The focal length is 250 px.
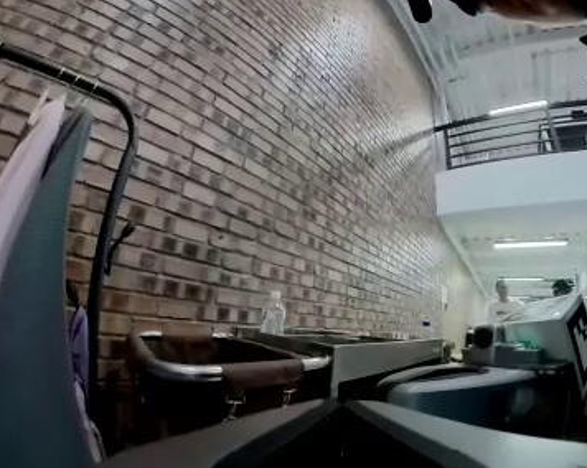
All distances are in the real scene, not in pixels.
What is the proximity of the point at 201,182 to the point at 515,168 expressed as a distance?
3.212 m

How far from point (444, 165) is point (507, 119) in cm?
114.0

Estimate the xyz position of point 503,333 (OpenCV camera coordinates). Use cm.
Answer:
(17.5, 7.8, 15.1)

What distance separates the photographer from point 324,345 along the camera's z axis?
1.543 ft

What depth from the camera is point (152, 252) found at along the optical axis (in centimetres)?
68.2

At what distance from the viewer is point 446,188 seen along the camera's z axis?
280.5 centimetres

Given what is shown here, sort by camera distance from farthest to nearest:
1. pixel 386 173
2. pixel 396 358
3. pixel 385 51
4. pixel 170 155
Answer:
pixel 385 51 > pixel 386 173 > pixel 170 155 > pixel 396 358

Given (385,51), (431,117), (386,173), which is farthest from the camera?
(431,117)

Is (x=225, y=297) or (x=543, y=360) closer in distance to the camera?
(x=543, y=360)

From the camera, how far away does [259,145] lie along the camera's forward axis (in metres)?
1.010

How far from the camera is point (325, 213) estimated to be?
1.246 m

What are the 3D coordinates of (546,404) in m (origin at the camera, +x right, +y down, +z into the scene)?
(0.164, 0.107, 0.086)

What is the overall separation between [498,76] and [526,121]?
1645mm

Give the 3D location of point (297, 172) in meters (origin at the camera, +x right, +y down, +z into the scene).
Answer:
(0.015, -0.281, 1.145)

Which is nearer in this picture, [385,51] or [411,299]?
[411,299]

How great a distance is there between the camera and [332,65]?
1489 millimetres

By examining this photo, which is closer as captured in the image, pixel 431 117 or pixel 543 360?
pixel 543 360

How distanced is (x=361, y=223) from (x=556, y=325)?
55.22 inches

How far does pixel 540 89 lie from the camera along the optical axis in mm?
2946

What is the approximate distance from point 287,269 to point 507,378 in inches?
36.86

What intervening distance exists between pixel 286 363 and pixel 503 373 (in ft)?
1.113

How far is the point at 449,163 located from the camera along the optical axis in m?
3.016

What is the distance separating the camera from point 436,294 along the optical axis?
8.429 feet
